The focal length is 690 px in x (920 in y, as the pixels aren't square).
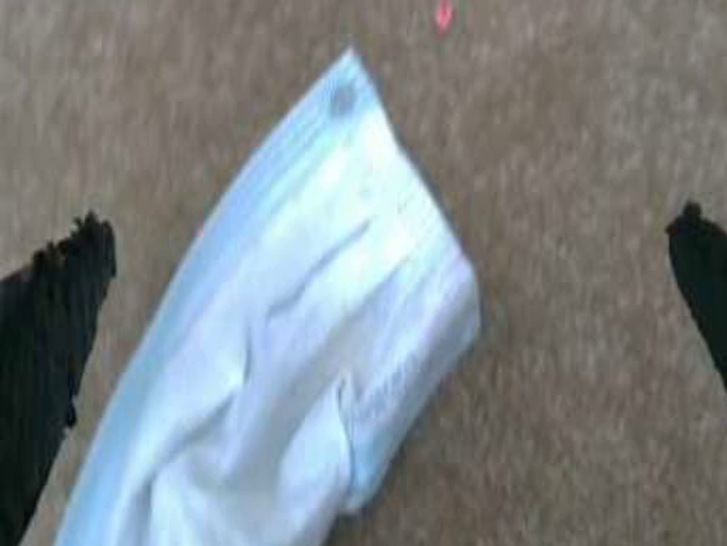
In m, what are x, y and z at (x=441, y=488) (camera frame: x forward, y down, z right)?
(0.189, 0.044, 0.021)

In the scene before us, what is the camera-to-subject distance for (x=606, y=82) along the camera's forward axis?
0.687 ft

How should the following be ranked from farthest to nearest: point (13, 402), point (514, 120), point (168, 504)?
point (514, 120), point (168, 504), point (13, 402)

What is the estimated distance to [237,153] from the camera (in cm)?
21.4

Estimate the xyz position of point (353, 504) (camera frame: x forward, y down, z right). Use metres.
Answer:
(0.178, 0.044, -0.003)

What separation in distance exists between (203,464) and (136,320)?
1.99 inches

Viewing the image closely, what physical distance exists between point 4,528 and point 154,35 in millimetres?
163

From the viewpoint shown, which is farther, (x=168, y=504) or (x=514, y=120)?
(x=514, y=120)

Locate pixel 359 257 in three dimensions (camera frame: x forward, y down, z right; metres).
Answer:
(0.179, -0.003, -0.001)

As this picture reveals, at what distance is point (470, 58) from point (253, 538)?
0.124 meters

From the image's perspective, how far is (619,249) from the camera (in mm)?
199

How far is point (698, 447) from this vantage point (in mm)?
186

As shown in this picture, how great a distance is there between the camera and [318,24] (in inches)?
8.56

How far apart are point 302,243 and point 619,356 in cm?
9.1

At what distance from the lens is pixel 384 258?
0.178 metres

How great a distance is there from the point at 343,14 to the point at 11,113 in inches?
4.43

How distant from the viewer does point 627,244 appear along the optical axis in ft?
0.654

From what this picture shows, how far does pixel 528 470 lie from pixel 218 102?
0.411 feet

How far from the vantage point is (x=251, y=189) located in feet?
0.622

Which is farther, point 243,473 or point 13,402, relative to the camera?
point 243,473

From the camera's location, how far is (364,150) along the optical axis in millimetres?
186

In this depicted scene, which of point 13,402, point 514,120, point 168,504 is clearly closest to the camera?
point 13,402

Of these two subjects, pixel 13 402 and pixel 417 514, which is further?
pixel 417 514
